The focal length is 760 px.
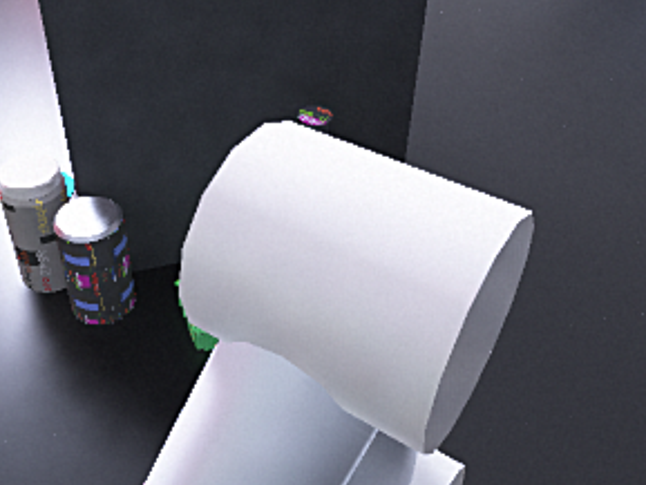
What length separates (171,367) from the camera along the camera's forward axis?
731mm

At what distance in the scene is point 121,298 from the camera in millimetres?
751

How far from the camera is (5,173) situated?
0.706m

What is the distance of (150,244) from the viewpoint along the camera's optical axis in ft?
2.633

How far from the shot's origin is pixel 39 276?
2.512 ft

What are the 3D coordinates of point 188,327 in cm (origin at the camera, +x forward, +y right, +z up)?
(76.5, -13.7, -8.4)

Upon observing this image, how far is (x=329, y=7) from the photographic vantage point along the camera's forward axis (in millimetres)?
686

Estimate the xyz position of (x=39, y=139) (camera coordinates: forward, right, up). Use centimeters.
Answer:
(98.9, -38.8, 14.0)

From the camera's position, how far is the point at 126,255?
0.733 metres

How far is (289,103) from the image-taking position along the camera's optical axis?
0.743 meters

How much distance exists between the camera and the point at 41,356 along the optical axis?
73.0cm

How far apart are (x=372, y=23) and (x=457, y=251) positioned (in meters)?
0.480

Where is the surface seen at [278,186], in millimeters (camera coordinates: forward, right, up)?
(307, -19, 23)
